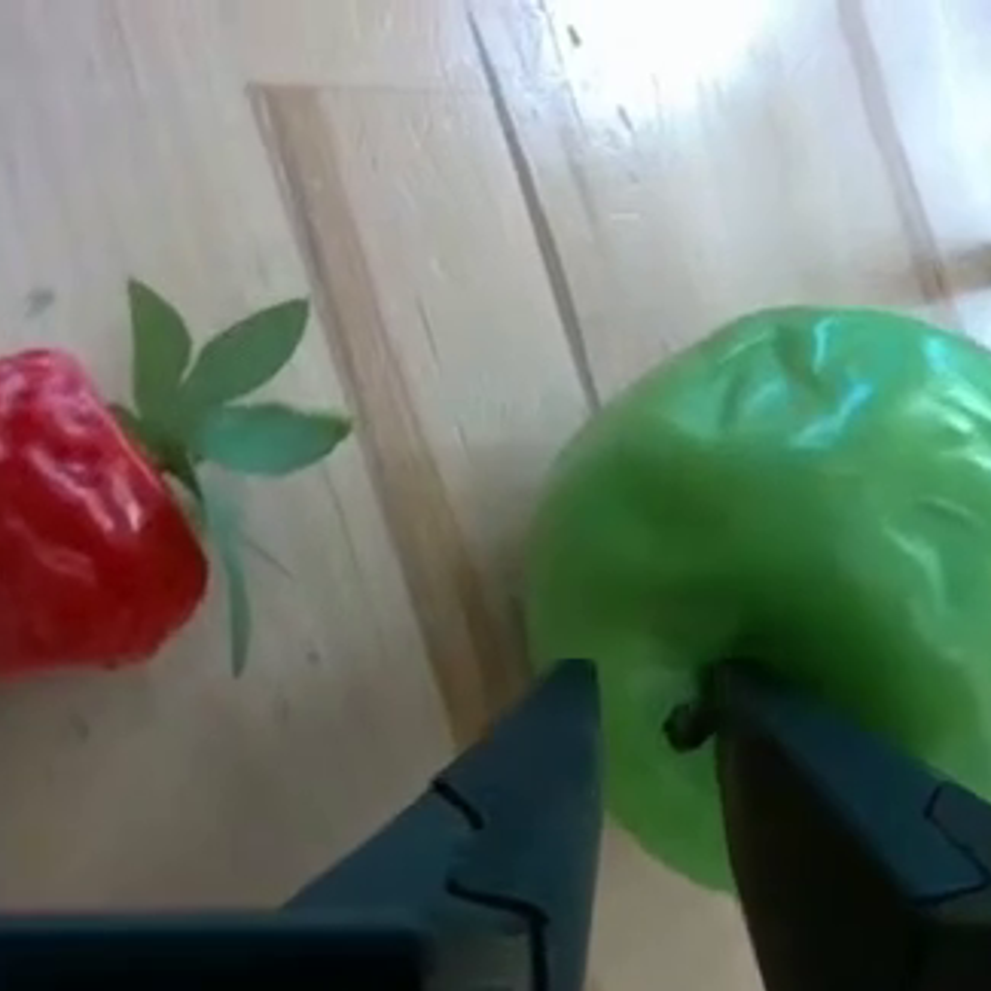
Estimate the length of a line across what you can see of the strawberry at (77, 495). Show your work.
Physical size ≈ 2.9 cm
Edge pixels: (71, 355), (85, 665)
Apparent size = √((85 - 71)² + (665 - 355)²) = 310 px
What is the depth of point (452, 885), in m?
0.060
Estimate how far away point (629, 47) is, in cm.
18.5
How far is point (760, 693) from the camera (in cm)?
9.5
